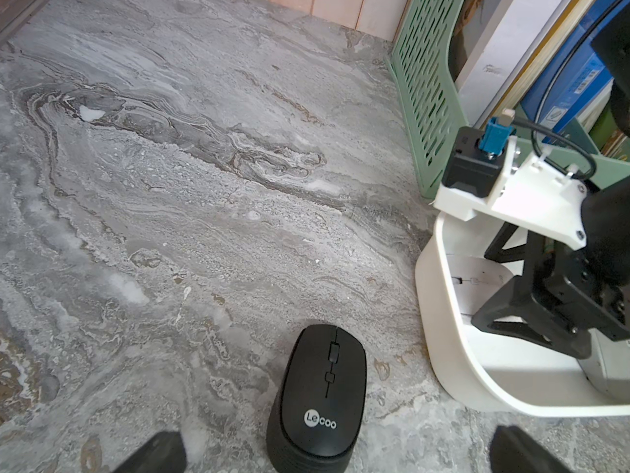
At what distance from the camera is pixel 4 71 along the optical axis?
1.081ft

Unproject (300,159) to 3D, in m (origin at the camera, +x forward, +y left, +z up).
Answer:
(0.350, 0.014, 0.075)

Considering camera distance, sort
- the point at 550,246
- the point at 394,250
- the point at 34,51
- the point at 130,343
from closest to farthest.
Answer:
1. the point at 550,246
2. the point at 130,343
3. the point at 394,250
4. the point at 34,51

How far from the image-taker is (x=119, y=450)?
0.194 metres

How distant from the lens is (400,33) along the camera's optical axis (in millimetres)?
471

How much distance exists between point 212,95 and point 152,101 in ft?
0.195

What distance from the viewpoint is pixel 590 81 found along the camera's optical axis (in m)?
0.276

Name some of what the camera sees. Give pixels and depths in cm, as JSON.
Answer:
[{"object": "table", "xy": [130, 208], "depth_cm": 28.0}]

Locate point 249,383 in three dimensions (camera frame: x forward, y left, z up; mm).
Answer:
(226, 44, -95)

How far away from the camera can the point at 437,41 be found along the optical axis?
36.5cm

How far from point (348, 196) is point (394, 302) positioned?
0.113m

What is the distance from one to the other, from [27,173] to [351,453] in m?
0.314

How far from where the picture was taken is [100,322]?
0.229m

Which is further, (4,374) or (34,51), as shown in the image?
(34,51)

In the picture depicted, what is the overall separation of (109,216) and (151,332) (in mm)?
100

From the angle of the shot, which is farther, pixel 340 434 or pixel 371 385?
pixel 371 385

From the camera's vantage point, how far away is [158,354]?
0.225 m

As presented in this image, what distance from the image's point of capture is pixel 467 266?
1.025 ft
